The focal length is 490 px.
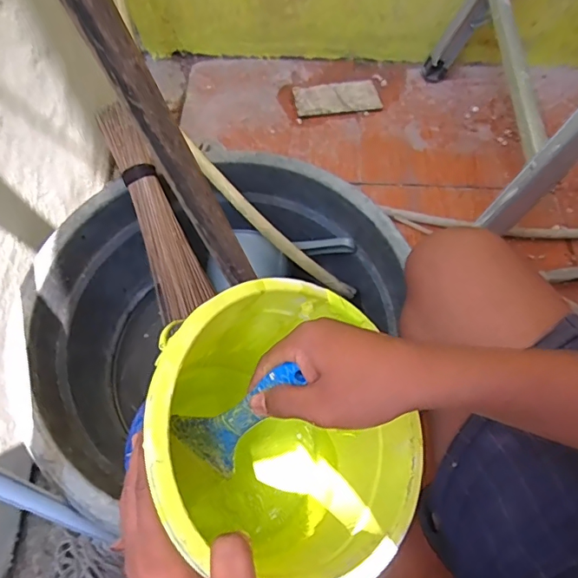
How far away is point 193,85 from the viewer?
1228mm

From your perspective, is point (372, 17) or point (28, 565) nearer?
point (28, 565)

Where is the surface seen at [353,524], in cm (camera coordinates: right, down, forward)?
(5.2, 19.0, 39.2)

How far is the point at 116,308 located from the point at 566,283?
0.80 meters

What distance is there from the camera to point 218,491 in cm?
48.1

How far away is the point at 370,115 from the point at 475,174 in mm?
280

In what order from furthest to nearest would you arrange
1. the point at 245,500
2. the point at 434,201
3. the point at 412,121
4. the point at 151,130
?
1. the point at 412,121
2. the point at 434,201
3. the point at 245,500
4. the point at 151,130

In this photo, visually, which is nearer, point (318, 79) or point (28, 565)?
point (28, 565)

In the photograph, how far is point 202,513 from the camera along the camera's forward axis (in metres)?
0.48

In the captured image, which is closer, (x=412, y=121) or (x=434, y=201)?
(x=434, y=201)

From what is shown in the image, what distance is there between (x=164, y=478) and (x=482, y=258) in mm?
347

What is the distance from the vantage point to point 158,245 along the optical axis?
0.69m

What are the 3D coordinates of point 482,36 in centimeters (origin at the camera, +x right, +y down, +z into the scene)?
(52.1, -68.0, 130.3)

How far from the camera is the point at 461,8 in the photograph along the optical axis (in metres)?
1.13

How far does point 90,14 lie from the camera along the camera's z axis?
0.27 m

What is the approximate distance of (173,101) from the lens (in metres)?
1.15

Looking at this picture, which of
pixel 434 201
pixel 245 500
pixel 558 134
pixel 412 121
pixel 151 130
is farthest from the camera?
pixel 412 121

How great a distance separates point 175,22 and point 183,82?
6.09 inches

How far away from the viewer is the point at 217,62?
1.26 metres

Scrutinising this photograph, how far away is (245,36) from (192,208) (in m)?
1.02

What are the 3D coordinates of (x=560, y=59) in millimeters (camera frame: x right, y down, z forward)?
(727, -615, 1300)

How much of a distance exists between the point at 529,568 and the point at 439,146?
916mm

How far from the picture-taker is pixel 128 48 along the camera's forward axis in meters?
0.29
